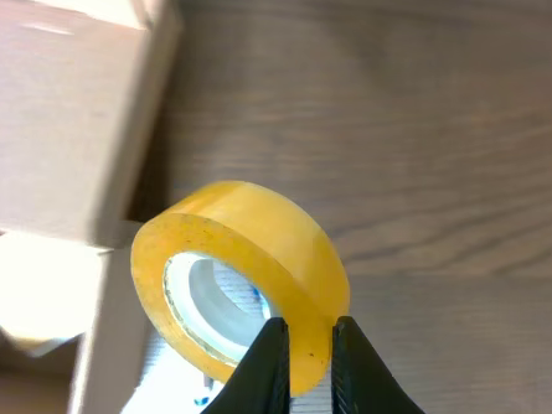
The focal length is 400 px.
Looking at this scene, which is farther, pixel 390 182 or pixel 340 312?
pixel 390 182

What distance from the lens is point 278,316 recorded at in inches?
3.73

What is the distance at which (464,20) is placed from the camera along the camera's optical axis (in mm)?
285

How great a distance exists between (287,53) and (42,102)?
0.160 meters

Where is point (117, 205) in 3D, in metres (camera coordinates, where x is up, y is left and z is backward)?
(0.001, 0.082, -0.216)

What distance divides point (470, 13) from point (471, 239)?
171 mm

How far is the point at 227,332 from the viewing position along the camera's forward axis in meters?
0.124

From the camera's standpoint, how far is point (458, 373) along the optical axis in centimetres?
31.1

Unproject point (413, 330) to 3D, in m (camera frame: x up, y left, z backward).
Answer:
(-0.097, -0.109, -0.309)

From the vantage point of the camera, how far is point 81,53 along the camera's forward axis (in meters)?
0.229

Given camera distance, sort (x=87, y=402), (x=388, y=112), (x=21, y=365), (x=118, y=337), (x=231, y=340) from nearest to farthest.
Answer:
(x=231, y=340), (x=87, y=402), (x=118, y=337), (x=388, y=112), (x=21, y=365)

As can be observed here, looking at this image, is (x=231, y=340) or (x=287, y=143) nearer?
(x=231, y=340)

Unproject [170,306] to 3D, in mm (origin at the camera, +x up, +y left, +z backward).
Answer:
(-29, 30, -119)

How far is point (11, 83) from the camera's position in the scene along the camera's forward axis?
228mm

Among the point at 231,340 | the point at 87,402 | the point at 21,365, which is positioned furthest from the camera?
the point at 21,365

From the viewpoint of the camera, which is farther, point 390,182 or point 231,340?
point 390,182

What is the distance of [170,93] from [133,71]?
75 mm

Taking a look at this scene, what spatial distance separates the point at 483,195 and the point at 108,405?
29.9 centimetres

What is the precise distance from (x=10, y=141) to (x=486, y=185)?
31.1cm

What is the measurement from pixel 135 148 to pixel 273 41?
13.5cm

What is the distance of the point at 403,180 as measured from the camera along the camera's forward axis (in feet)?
0.979

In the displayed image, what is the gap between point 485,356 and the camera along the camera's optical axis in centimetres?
30.8

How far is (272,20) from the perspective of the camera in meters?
0.293
